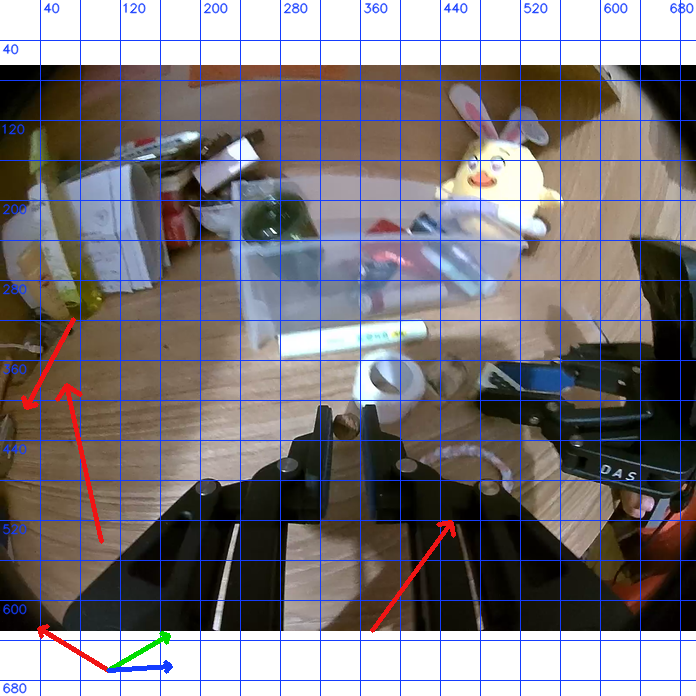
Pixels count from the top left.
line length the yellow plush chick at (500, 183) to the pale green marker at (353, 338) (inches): 12.3
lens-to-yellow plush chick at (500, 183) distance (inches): 10.7
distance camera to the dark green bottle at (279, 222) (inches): 5.3
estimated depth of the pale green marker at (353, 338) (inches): 7.1
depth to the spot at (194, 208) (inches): 9.2
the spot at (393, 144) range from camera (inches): 12.5
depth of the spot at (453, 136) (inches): 12.4
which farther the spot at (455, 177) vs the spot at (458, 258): spot at (455, 177)
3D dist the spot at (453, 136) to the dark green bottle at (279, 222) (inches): 15.6
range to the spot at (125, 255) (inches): 6.9
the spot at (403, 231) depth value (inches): 10.8
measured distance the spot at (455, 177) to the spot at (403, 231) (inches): 7.8
